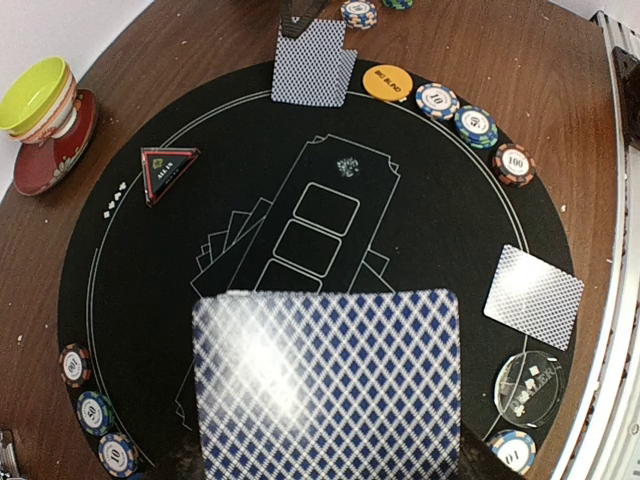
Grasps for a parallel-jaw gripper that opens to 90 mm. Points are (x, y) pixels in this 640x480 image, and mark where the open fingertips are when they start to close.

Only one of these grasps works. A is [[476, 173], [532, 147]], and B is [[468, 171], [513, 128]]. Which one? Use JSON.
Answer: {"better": "A", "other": "slips"}

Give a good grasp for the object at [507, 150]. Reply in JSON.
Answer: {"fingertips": [[489, 183], [530, 152]]}

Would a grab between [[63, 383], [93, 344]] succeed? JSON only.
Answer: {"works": true}

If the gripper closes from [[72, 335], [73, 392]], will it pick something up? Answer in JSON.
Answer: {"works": true}

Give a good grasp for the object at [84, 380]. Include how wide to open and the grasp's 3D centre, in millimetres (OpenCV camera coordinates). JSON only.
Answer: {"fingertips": [[55, 373], [104, 357]], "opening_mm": 74, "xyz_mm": [-233, 108, 241]}

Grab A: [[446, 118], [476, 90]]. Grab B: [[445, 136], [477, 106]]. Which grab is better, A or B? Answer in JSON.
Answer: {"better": "B", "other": "finger_hits_object"}

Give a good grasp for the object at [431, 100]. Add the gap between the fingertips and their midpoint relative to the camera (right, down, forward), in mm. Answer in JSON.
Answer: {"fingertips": [[433, 140], [486, 102]], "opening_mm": 81, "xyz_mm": [125, -121, 282]}

